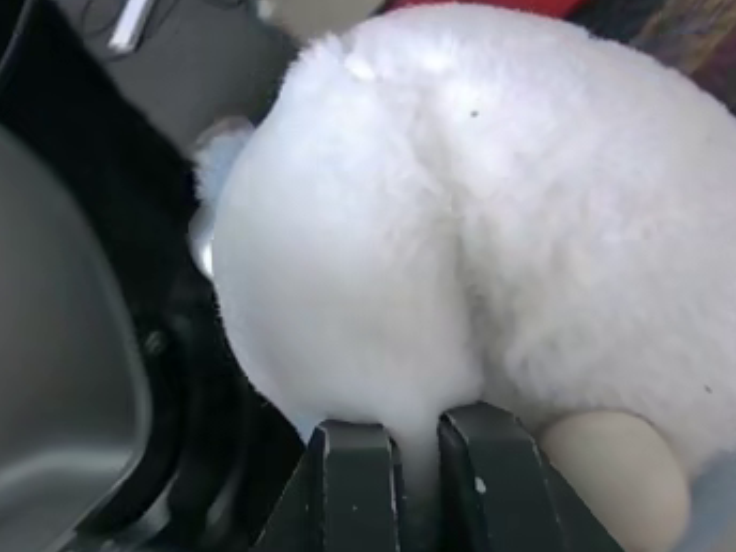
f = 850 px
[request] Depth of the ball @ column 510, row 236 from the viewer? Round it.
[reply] 9 centimetres
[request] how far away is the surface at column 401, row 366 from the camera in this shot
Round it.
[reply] 9 centimetres
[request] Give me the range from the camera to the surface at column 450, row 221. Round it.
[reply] 9 centimetres
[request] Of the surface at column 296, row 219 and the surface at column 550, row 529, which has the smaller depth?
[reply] the surface at column 550, row 529
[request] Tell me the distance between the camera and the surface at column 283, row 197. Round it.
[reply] 10 centimetres
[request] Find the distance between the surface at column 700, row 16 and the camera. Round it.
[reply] 18 centimetres
